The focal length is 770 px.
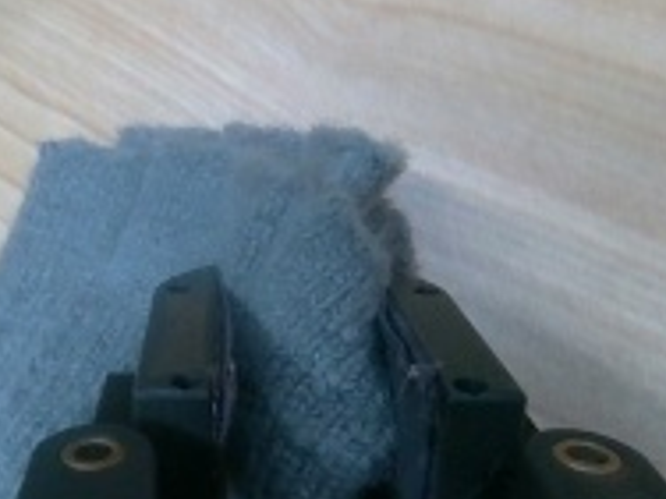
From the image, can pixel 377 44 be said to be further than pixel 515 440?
Yes

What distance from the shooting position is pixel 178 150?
121 mm

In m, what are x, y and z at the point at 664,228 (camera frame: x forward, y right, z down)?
(0.135, 0.053, -0.003)

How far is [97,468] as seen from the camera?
6.5 cm

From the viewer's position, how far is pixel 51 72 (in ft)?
0.546

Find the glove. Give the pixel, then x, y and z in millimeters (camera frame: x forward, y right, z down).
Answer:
[178,231], at (112, -23, -3)

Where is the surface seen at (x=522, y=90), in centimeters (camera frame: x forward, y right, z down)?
(14.9, 3.4, -2.9)

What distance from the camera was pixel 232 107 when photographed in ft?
0.512

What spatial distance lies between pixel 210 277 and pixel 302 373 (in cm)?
1.8

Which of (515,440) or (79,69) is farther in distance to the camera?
(79,69)

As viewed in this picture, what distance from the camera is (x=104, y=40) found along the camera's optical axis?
0.552ft

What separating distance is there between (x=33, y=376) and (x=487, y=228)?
0.080 meters

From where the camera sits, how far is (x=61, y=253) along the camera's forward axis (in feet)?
0.392

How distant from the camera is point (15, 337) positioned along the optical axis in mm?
115

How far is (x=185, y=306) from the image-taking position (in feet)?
0.293

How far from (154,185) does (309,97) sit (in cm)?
4.7

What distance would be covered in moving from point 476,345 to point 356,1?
0.100 metres

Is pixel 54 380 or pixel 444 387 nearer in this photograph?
pixel 444 387
